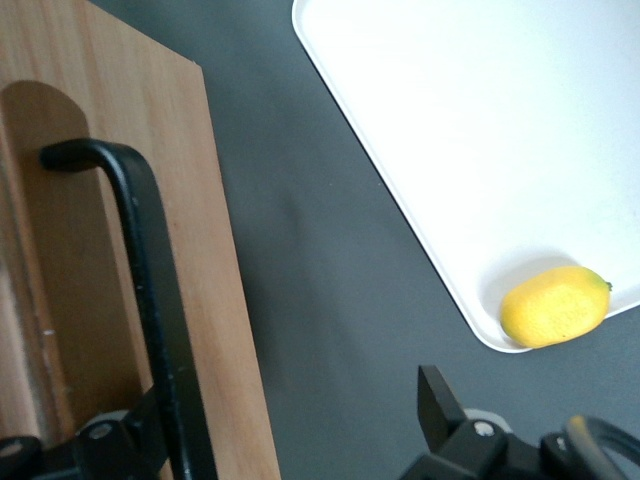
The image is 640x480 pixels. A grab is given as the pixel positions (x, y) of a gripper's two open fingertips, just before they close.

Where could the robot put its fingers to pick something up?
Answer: [[531, 257], [565, 344]]

